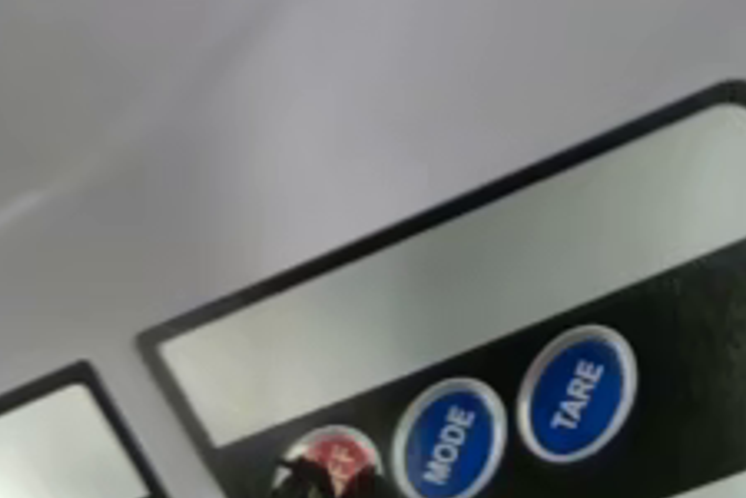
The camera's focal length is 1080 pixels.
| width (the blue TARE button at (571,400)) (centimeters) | 1.1 |
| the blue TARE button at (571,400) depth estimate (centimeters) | 11.0 |
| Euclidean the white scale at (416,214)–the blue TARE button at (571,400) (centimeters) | 2.5 |
